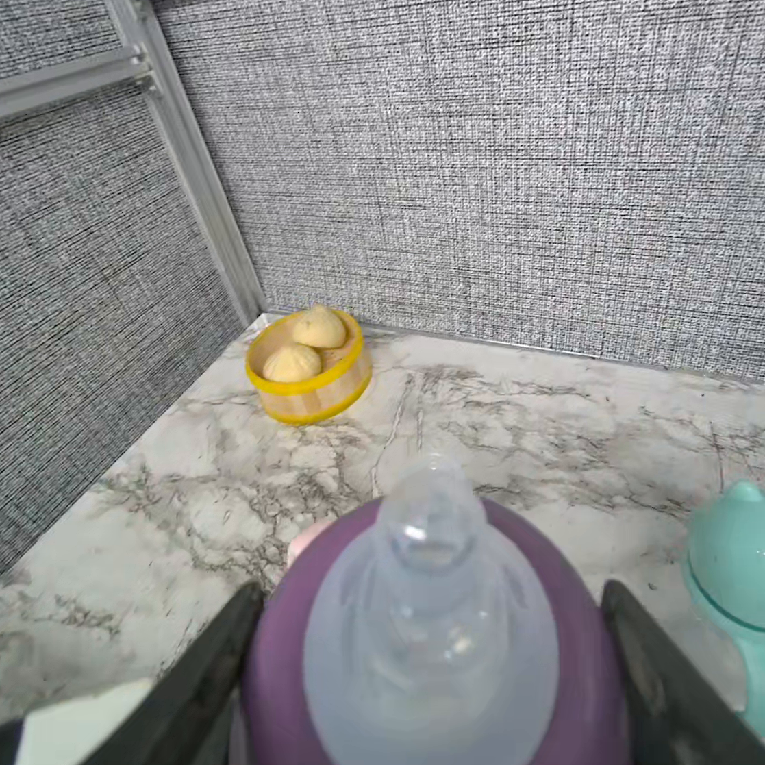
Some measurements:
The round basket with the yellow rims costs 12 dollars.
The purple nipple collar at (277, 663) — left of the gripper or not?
yes
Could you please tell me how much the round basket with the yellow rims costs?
It costs 12 dollars.
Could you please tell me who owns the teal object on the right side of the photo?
I'm sorry, but I can't tell who owns it from a photo.
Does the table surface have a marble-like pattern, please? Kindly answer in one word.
Yes
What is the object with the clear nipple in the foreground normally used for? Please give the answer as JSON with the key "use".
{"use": "feeding milk or other liquids to a baby"}
